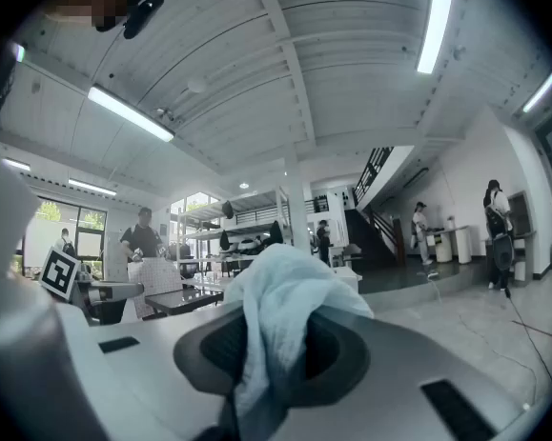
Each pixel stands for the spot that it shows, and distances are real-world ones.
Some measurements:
(1) Tell me the distance between point 260,140 and point 236,227.
Solution: around 5.1 ft
(2) 4 ft: is point 220,212 farther than that from the camera? (yes/no)
Solution: yes
(3) closer one? point 285,162 / point 236,227
Solution: point 236,227
(4) In the actual world, point 231,249 is how far from point 285,162?
Solution: around 5.5 ft
(5) Tell me how far into the scene point 289,134 sits, measured from the camera.
Solution: around 7.3 ft
(6) Can you measure point 289,134 to point 349,141?
Solution: around 3.4 ft
(7) Quick one: depth of point 260,140?
Solution: around 7.5 ft
(8) How far does point 231,249 lie from the point of view of this shot?
Solution: around 6.6 ft
